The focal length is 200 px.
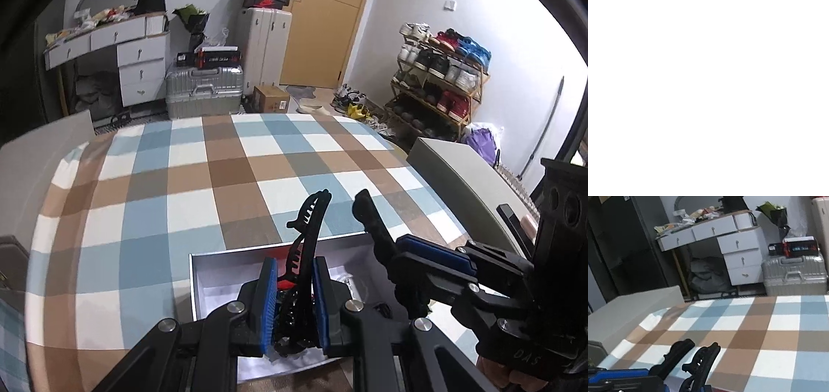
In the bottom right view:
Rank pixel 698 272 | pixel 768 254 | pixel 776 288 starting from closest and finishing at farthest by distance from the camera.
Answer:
1. pixel 776 288
2. pixel 768 254
3. pixel 698 272

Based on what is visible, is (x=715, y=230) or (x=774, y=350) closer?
(x=774, y=350)

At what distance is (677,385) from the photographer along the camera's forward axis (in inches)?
8.25

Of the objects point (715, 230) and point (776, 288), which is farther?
point (715, 230)

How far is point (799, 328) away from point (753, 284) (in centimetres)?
145.4

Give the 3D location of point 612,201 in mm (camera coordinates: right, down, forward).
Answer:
(-1007, -1109, 1883)

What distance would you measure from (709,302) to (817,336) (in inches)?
13.80

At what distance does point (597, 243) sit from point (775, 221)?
7.082 feet

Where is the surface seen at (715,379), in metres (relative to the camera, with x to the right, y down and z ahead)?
(0.013, 0.129, 0.281)

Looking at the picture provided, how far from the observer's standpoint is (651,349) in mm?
425

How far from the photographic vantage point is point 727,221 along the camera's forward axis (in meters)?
1.59

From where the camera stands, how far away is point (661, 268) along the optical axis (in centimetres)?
205.1

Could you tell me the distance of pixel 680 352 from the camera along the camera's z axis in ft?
0.52

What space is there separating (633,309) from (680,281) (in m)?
1.63

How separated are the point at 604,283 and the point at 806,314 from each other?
2.80m

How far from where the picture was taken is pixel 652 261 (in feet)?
6.69

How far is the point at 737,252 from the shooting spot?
1.69 metres

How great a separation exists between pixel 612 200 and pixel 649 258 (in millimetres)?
832

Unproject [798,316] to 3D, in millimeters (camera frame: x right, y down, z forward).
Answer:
(189, 40, 388)

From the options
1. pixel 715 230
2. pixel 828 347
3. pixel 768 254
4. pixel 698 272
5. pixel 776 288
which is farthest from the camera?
pixel 698 272

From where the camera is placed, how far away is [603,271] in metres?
2.52

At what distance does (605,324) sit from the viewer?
0.57m

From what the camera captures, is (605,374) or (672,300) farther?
(672,300)
